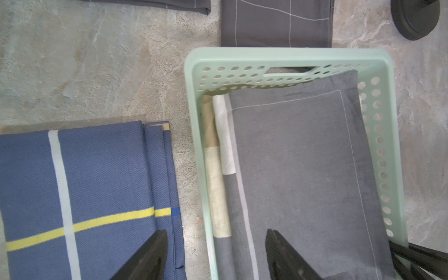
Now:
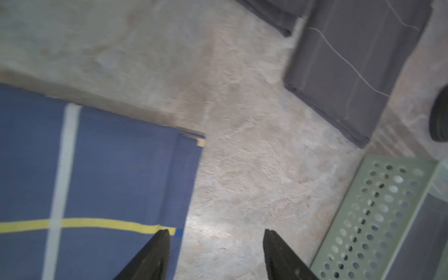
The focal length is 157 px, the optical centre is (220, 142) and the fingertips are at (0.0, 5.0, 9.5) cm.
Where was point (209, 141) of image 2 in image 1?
[174, 124]
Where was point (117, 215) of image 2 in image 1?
[115, 208]
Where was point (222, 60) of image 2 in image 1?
[160, 55]
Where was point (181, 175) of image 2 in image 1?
[158, 159]
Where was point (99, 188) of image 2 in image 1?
[93, 190]
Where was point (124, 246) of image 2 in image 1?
[129, 234]
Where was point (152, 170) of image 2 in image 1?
[131, 161]
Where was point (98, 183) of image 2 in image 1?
[91, 186]
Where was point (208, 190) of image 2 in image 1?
[189, 166]
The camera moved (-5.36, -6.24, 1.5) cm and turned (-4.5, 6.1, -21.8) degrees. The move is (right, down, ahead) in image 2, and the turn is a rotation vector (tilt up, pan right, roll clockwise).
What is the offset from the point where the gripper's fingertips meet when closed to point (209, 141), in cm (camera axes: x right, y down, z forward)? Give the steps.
In image 1: (174, 124)
Lens distortion: small
Without the rotation = (174, 124) rotated by (4.5, -6.1, 21.8) degrees = (168, 91)
Shift in y = 91 - 141 = -50 px
Pixels from centre = 91 - 142 = -51 px
Depth = (focal length * move down - pixels from centre * move ahead) / shift = (157 * (-6.24) - (-51) * 1.5) / (-50) = (-979.68 - (-76.5)) / (-50) = -903.18 / (-50) = 18.1 cm
Right of the camera = (x - centre x) * depth / focal length = (209 - 220) * 18.1 / 157 = -1.3 cm
Down from the camera = (y - centre y) * depth / focal length = (141 - 142) * 18.1 / 157 = -0.1 cm
Offset = (right, down, depth) - fingertips = (-1.3, -0.1, 18.1) - (0.0, 5.0, 9.5) = (-1.3, -5.1, 8.6) cm
Between the fingers? no
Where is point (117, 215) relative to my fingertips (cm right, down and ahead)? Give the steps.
In image 1: (115, 208)
Lens distortion: small
Without the rotation = (115, 208) rotated by (4.5, -6.1, 21.8) degrees = (75, 150)
Shift in y = 150 - 215 = -65 px
Pixels from centre = 150 - 142 = 8 px
Depth = (focal length * move down - pixels from centre * move ahead) / shift = (157 * (-6.24) - 8 * 1.5) / (-65) = (-979.68 - 12) / (-65) = -991.68 / (-65) = 15.3 cm
Right of the camera: about -10.1 cm
Down from the camera: about 6.6 cm
Offset = (right, down, depth) - fingertips = (-10.1, 6.6, 15.3) - (0.0, 5.0, 9.5) = (-10.1, 1.6, 5.8) cm
Between the fingers? no
